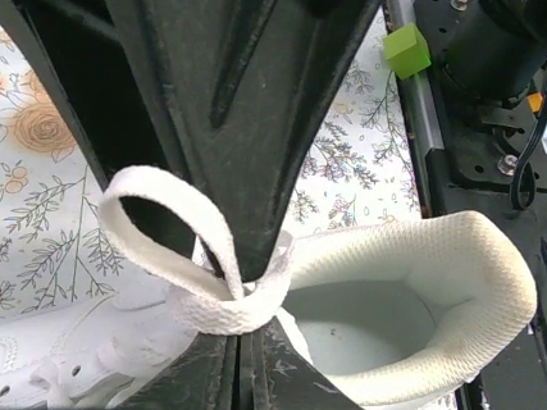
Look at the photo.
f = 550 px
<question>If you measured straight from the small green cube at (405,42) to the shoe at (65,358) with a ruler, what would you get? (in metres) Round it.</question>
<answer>0.34 metres</answer>
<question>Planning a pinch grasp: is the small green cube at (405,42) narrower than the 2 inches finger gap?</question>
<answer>yes</answer>
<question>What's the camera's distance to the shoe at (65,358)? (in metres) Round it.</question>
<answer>0.19 metres</answer>
